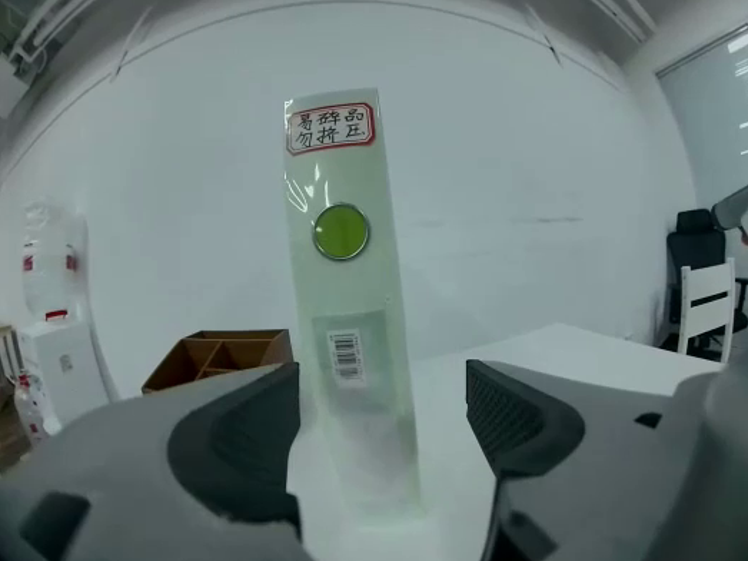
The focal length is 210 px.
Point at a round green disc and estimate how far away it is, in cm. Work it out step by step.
Location: (339, 228)
Endpoints: (313, 232), (368, 232)
Size in pixels = 368 - 313 = 55 px
Real size ~ 2.6 cm
Depth = focal length * real size / size in pixels = 210 * 2.6 / 55 = 9.9 cm
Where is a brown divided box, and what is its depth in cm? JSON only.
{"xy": [200, 355], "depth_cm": 27.3}
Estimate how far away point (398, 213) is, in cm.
61.6
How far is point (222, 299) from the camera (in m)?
0.53
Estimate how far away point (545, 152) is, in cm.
71.0
